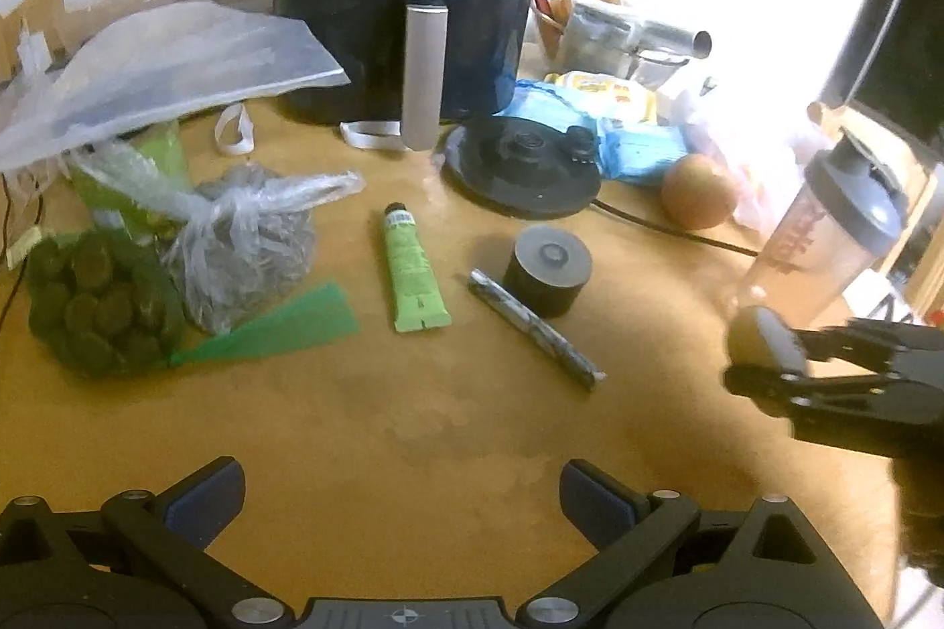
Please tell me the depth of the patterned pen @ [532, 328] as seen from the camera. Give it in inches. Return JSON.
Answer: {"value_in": 12.4}
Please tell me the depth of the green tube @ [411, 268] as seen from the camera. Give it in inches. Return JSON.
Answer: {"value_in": 12.7}
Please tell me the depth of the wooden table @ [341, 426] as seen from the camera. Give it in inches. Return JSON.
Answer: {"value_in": 10.9}
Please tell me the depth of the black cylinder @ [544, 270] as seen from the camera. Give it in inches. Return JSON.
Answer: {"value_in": 12.1}
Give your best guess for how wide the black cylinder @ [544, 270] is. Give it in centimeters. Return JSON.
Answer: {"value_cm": 5.1}
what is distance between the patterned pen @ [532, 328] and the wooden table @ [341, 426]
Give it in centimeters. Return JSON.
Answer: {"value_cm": 13.5}
